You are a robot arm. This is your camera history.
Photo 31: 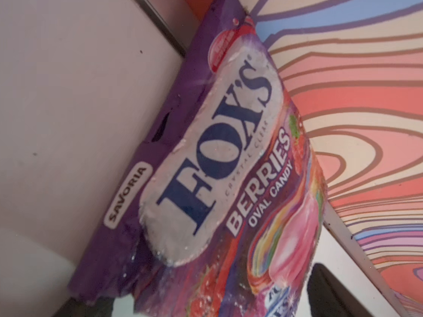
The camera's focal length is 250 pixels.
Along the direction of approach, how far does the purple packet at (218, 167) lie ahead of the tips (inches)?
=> 0.8 inches
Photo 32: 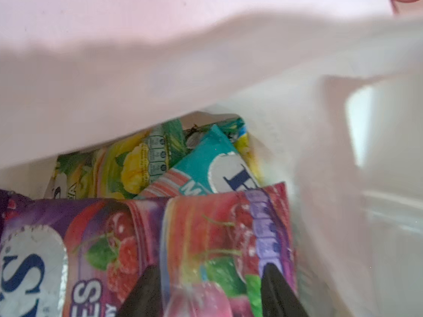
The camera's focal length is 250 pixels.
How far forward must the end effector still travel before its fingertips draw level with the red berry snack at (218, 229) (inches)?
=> 1.1 inches
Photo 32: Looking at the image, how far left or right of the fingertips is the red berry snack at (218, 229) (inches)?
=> 0.3 inches right
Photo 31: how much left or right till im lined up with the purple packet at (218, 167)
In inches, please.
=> 0.2 inches right
